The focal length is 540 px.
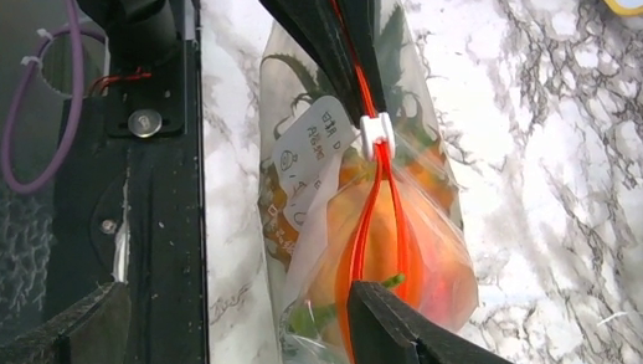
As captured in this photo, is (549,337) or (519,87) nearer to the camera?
(549,337)

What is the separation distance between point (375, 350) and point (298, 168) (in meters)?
0.149

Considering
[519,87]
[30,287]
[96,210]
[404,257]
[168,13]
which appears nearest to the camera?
[404,257]

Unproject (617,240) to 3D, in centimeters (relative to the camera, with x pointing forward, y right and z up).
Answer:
(44.5, 23.1, -4.7)

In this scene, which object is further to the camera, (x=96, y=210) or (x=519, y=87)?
(x=519, y=87)

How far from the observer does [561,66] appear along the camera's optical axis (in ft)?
1.732

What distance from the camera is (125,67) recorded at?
49.2cm

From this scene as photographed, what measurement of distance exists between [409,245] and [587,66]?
0.421m

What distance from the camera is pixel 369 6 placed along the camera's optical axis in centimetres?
19.2

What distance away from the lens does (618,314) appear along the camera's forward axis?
0.416 metres

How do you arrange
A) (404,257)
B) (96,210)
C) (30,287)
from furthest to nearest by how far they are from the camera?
(96,210), (30,287), (404,257)

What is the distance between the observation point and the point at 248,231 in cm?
43.0

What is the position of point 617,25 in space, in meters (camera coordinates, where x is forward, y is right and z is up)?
(0.556, 0.280, 0.148)

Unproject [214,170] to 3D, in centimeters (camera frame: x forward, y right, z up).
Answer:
(45.5, -9.2, 0.9)

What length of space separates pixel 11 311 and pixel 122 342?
1.038ft

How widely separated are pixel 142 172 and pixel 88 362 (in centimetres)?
36.4

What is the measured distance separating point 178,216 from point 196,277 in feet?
0.183

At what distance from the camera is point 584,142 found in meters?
0.489

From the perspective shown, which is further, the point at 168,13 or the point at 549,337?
the point at 168,13

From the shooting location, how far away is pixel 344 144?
0.225 meters

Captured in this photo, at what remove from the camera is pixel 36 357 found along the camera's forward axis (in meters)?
0.084

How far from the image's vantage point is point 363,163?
208mm

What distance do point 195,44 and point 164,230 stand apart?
0.195 metres
